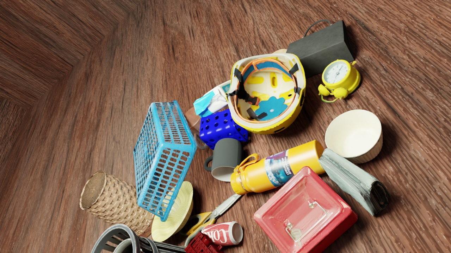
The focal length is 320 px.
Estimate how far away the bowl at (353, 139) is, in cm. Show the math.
Opposite edges: (324, 136), (382, 136)
Actual size parallel to the image plane ≈ 12.4 cm
Size in pixels = 382 − 324 = 58 px
Distance = focal length × actual size ÷ size in pixels = 320 × 12.4 ÷ 58 = 68.4 cm
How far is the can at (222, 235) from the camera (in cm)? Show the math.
Opposite edges: (201, 233), (241, 227)
Actual size parallel to the image plane ≈ 9.7 cm
Size in pixels = √((241 − 201)² + (233 − 227)²) = 40 px
Distance = focal length × actual size ÷ size in pixels = 320 × 9.7 ÷ 40 = 77.6 cm
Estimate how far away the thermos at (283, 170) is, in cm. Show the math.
Opposite edges: (230, 178), (319, 158)
Actual size parallel to the image plane ≈ 21.8 cm
Size in pixels = √((319 − 230)² + (178 − 158)²) = 91 px
Distance = focal length × actual size ÷ size in pixels = 320 × 21.8 ÷ 91 = 76.7 cm
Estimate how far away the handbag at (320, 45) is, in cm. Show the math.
Opposite edges: (286, 52), (346, 30)
Actual size parallel to the image plane ≈ 18.5 cm
Size in pixels = √((346 − 286)² + (52 − 30)²) = 64 px
Distance = focal length × actual size ÷ size in pixels = 320 × 18.5 ÷ 64 = 92.5 cm
